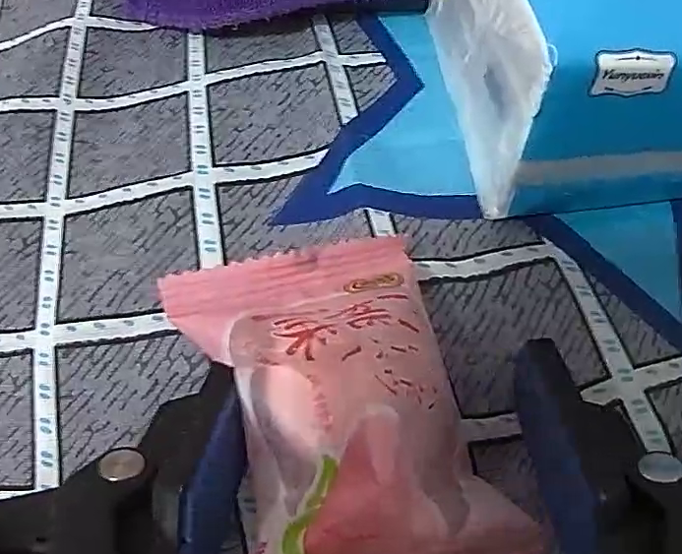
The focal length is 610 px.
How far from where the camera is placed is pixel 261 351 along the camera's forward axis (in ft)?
0.343

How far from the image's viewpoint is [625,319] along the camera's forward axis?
0.131 metres

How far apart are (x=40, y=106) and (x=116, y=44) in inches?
1.42

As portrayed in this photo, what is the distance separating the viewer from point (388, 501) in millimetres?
91

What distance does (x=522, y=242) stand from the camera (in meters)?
0.143

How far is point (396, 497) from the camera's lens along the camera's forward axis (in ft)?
0.301

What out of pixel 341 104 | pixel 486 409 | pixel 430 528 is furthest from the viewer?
pixel 341 104

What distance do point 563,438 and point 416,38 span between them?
5.59 inches

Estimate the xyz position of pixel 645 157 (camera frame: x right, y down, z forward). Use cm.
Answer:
(7.2, -2.7, 12.8)

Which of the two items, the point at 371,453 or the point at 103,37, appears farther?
the point at 103,37

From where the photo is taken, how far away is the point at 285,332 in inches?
4.22

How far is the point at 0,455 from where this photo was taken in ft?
0.369

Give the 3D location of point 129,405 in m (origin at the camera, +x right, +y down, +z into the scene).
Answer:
(-0.045, 0.028, 0.122)

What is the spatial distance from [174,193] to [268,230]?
1.08 inches

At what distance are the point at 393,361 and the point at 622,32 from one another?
77 millimetres

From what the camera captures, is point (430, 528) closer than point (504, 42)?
Yes

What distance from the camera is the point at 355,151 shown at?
0.515ft

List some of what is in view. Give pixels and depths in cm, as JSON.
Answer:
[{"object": "blue tissue pack", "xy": [678, 46], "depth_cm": 10.2}, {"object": "pink snack packet", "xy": [363, 430], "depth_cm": 9.6}]
